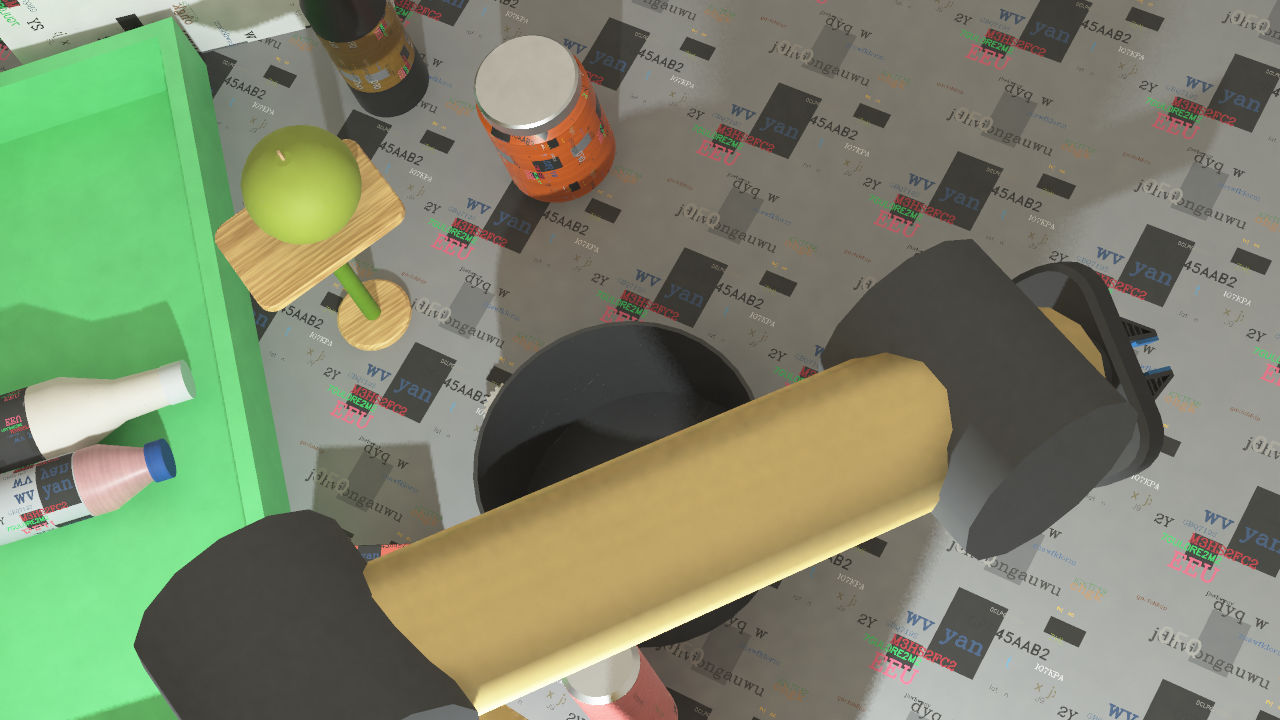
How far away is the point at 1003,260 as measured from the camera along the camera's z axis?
1886mm

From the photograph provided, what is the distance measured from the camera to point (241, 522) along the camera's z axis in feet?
6.315

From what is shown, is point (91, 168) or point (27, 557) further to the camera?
point (91, 168)

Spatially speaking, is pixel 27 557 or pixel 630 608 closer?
pixel 630 608

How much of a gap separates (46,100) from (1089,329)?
39.73 inches

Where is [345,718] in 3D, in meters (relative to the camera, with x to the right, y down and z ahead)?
(-0.120, 0.146, 1.070)

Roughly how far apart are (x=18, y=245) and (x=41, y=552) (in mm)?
262

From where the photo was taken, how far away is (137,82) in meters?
2.073

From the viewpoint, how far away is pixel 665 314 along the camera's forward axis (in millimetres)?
1924

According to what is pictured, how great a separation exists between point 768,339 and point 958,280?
2.166ft

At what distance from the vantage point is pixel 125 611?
1915 mm

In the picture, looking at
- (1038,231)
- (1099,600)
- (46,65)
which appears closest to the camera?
(1099,600)

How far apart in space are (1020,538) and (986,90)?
2.405 ft

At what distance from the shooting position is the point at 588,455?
188.8 centimetres

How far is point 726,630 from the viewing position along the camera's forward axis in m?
1.818

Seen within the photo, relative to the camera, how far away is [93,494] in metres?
1.911

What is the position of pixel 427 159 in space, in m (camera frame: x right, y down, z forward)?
(-0.163, -0.154, 2.019)

